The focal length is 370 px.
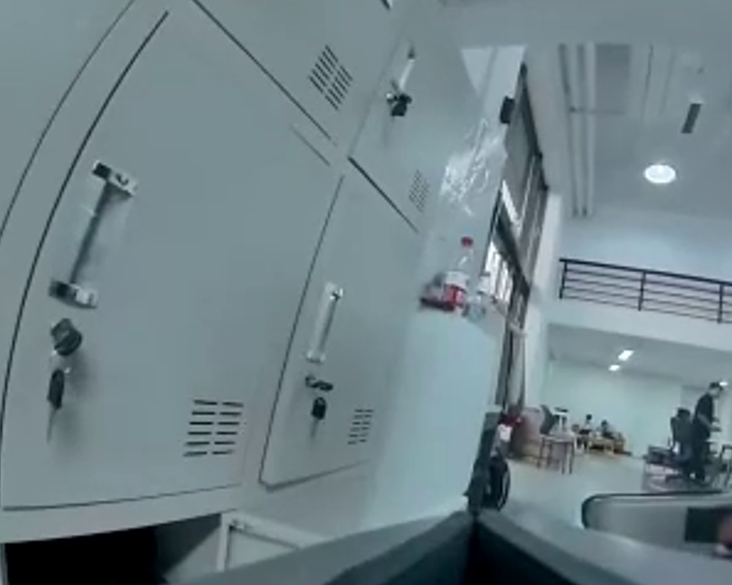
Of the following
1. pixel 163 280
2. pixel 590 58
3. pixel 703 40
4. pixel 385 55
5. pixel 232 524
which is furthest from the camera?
pixel 590 58

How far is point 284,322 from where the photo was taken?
1.543ft

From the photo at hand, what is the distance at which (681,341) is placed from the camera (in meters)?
3.98

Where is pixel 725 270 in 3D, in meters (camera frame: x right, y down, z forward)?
(5.236, -0.464, 3.900)

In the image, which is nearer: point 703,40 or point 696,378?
point 703,40

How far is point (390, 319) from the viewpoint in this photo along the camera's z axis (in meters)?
0.68

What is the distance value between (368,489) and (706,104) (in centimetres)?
510.6

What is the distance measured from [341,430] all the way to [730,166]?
5825 millimetres

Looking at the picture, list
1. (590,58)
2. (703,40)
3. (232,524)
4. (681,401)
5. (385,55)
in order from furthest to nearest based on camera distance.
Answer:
(681,401) > (590,58) > (703,40) > (385,55) > (232,524)

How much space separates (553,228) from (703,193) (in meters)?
2.43

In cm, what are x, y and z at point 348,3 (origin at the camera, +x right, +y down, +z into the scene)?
(-4.4, -40.3, 47.1)

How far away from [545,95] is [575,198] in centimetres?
206.8

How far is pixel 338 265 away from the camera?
0.54 m

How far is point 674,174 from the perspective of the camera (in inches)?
159.46

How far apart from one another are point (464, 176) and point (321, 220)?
21.79 inches

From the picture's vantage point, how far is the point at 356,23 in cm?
49.2

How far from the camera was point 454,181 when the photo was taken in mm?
860

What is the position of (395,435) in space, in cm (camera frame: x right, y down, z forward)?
(5.2, 29.0, 72.8)

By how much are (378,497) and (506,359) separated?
6.597 feet

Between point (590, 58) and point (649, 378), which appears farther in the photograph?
point (649, 378)

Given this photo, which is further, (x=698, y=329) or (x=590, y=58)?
(x=698, y=329)

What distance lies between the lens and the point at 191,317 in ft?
1.20

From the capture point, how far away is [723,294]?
12.595 feet
